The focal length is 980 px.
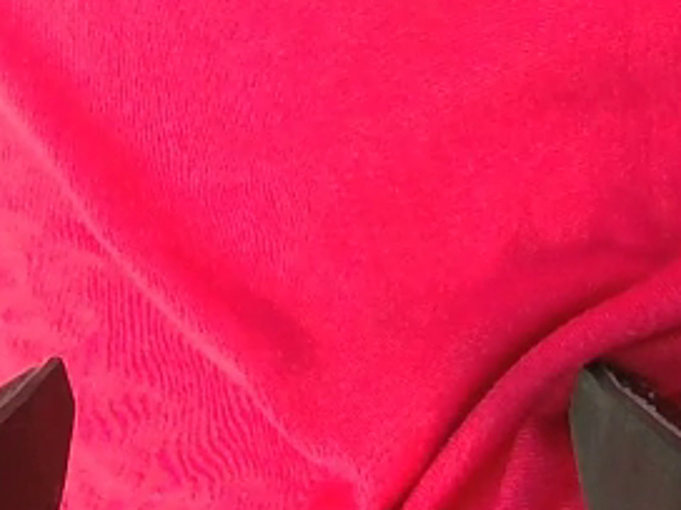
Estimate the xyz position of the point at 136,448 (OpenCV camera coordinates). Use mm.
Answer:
(-47, 45, 227)

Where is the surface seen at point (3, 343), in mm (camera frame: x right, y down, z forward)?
(-89, 24, 259)

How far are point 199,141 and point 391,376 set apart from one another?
64 mm

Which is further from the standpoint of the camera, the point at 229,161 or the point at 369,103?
the point at 229,161

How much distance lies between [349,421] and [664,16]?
3.59 inches

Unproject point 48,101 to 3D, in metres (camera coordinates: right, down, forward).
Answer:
(-0.069, -0.036, 0.230)

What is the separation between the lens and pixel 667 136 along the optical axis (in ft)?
0.457

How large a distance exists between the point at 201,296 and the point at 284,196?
1.26 inches

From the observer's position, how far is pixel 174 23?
201 millimetres

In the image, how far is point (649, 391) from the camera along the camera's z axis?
0.131 meters

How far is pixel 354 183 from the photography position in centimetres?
17.7

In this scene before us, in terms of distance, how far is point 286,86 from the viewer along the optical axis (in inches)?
7.26

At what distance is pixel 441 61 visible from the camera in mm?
162

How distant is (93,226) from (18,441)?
0.107 metres

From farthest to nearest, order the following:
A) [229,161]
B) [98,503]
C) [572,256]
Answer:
[98,503] > [229,161] > [572,256]

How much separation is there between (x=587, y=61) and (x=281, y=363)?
8.4 cm

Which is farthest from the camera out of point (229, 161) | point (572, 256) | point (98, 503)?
point (98, 503)

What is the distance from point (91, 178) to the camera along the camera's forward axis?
0.223 m

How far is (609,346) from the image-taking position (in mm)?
143

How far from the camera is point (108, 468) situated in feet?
0.771

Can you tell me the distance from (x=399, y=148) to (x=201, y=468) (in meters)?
0.088

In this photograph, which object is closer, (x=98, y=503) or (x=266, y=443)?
(x=266, y=443)

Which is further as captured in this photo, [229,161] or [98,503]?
[98,503]
